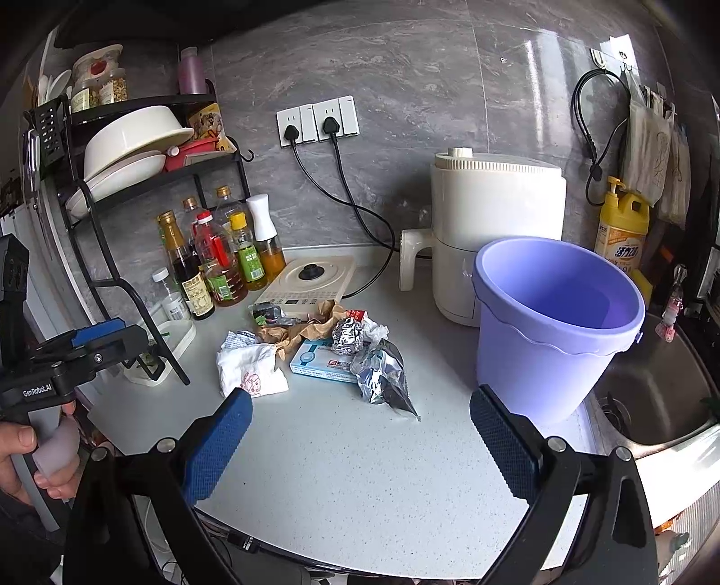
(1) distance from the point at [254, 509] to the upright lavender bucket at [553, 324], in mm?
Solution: ~333 mm
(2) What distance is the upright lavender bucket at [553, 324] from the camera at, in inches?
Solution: Looks like 6.5 in.
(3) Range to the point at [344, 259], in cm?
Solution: Roughly 62.9 cm from the viewpoint.
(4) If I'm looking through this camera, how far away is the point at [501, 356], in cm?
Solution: The camera is 23.7 cm from the point at [501, 356].
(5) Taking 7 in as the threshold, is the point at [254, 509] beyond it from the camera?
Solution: Yes.
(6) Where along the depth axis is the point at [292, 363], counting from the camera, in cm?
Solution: Close to 38.2 cm.
